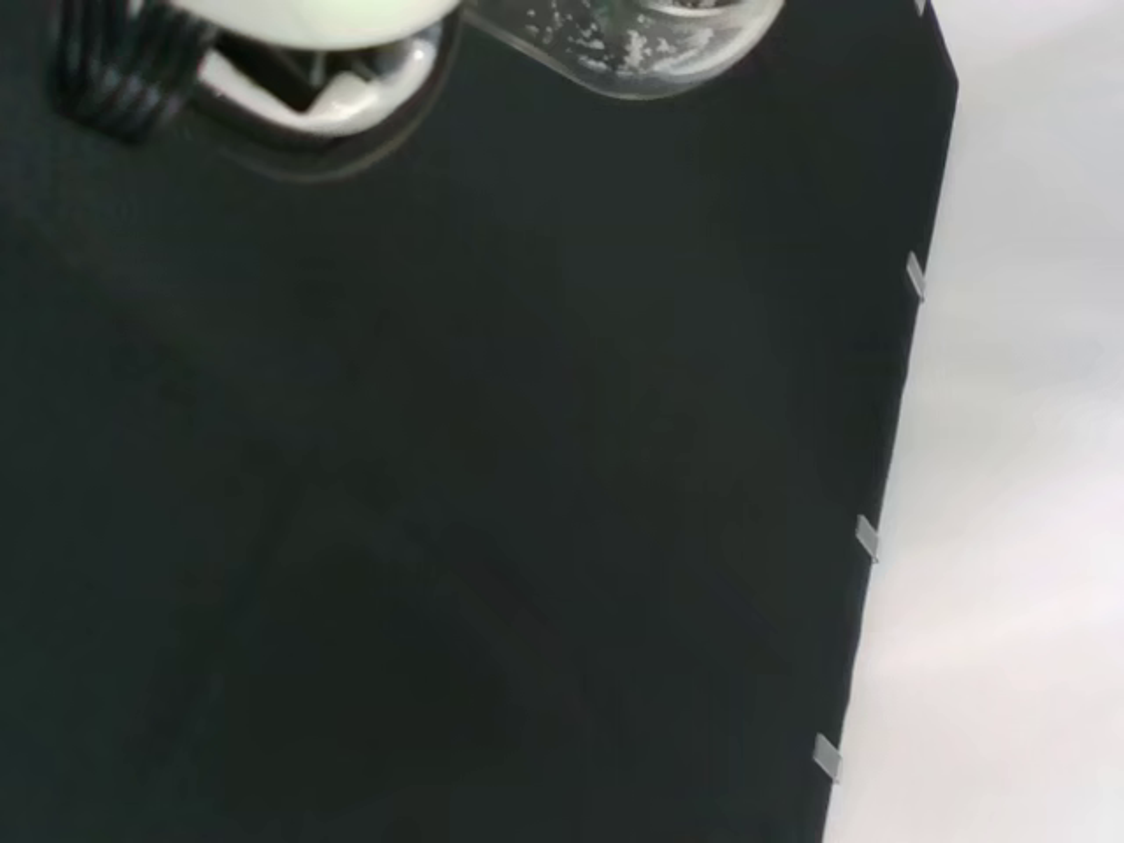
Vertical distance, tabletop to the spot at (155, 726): 0 inches
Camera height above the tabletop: 12 inches
